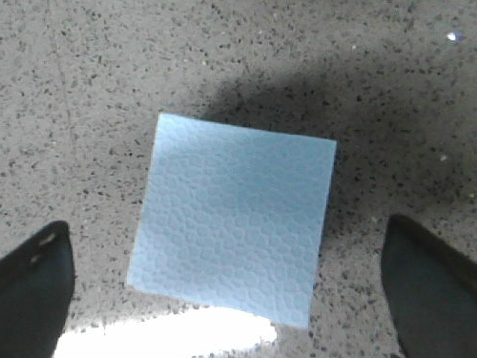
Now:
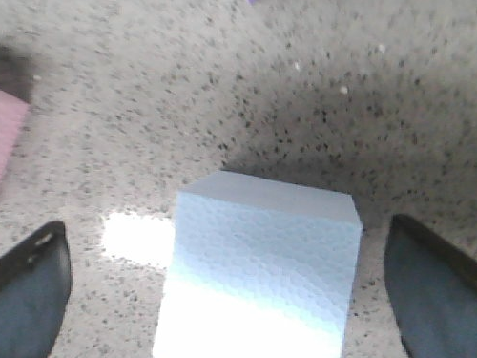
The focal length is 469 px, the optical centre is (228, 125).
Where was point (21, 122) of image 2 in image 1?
out of view
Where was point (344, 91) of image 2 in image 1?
out of view
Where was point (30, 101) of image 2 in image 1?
out of view
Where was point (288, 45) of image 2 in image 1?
out of view
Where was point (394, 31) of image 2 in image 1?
out of view
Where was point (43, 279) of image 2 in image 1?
on the gripper
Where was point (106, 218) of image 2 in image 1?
out of view
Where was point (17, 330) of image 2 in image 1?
on the gripper
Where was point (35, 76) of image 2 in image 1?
out of view
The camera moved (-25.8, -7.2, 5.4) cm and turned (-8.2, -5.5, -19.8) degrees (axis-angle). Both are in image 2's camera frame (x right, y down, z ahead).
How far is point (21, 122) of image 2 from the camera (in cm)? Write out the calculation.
In image 1: out of view, so can't triangulate
Estimated depth: about 22.7 cm
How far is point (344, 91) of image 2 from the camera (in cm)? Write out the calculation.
In image 1: out of view, so can't triangulate
Estimated depth: about 20.3 cm
